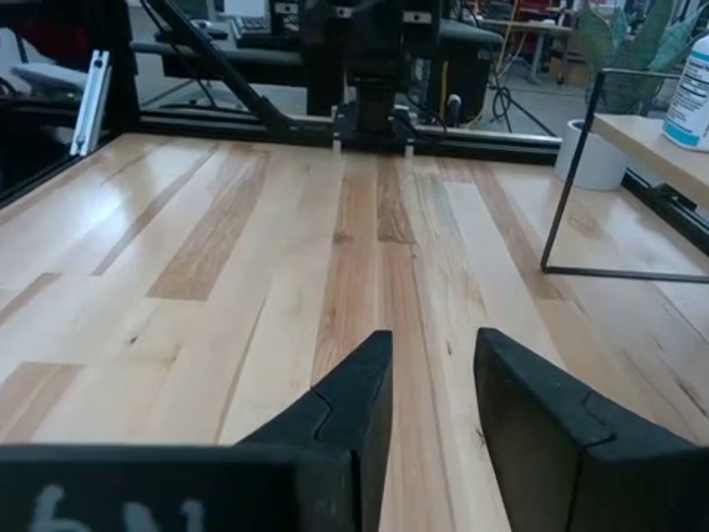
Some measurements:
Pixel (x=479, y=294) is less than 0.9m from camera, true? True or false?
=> True.
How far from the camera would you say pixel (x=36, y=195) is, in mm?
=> Looks like 521mm.
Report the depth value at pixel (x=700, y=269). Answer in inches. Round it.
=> 18in or so.
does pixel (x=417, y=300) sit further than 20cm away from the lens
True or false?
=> True.
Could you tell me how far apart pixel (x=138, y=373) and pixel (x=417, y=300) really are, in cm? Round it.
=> Roughly 21cm.
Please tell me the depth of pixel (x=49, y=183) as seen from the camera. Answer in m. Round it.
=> I'd estimate 0.55m.
